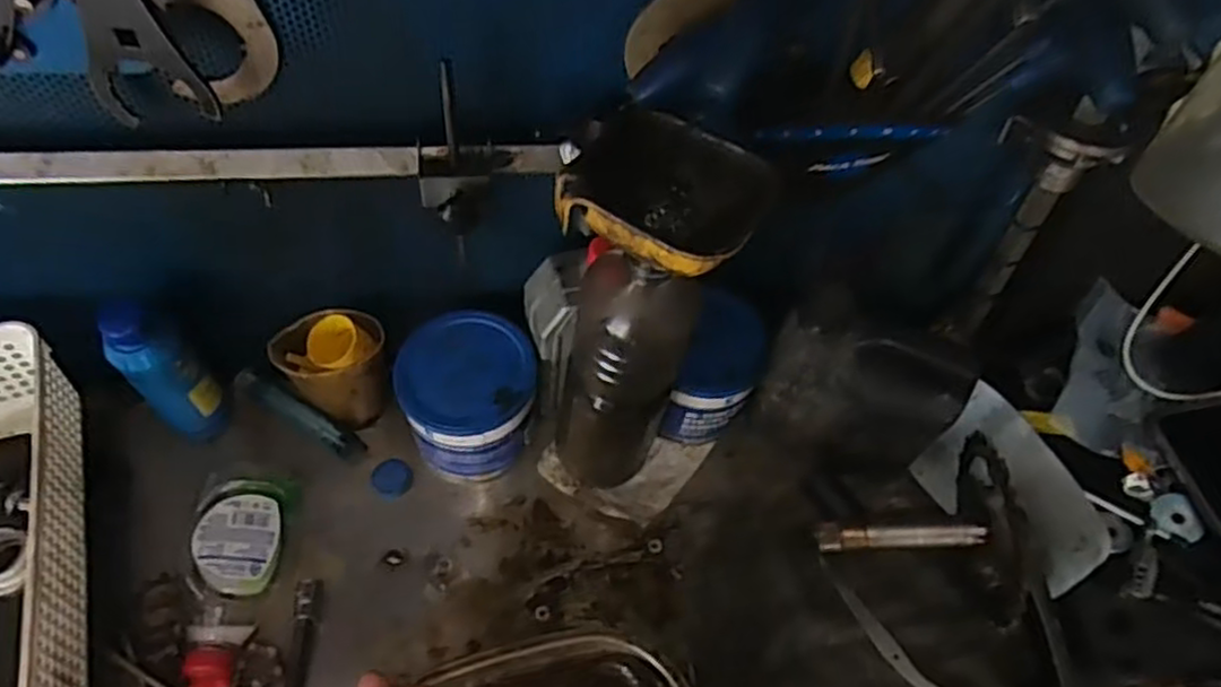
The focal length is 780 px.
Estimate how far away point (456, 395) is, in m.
0.57
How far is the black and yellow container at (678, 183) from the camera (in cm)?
41.2
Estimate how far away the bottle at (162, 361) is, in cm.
57.7
